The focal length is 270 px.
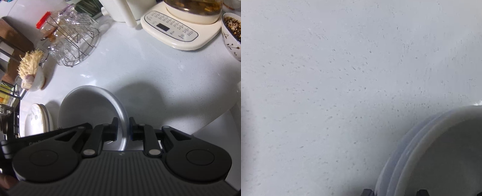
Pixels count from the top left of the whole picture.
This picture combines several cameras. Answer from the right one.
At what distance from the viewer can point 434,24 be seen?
11.31 inches

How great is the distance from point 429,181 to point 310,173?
8.9cm

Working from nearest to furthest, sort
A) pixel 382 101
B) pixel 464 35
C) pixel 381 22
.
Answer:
pixel 382 101 < pixel 381 22 < pixel 464 35

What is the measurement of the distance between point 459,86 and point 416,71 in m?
0.051

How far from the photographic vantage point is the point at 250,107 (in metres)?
0.199

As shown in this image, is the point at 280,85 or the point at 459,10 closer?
the point at 280,85

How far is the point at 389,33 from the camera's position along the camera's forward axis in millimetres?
263

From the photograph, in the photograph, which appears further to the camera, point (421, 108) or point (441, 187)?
point (421, 108)

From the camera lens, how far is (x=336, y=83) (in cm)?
22.7

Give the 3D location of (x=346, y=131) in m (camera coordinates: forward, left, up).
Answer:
(0.213, 0.012, -0.026)

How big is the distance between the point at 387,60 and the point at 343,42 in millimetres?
44

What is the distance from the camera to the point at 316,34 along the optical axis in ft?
0.783

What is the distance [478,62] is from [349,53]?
0.149 meters

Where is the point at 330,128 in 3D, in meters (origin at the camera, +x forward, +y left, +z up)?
(0.210, 0.025, -0.024)

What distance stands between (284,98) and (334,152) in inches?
2.29

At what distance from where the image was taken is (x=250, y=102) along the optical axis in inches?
7.87

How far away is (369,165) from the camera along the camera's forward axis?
0.682ft

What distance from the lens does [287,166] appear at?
0.624ft

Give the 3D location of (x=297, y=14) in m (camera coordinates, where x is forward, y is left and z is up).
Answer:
(0.241, 0.061, 0.079)

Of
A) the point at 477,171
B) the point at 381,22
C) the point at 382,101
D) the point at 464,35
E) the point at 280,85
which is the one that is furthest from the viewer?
the point at 464,35

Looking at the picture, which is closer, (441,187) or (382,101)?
(441,187)

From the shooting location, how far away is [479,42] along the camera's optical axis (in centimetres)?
30.0

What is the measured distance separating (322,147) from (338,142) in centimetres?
1.4
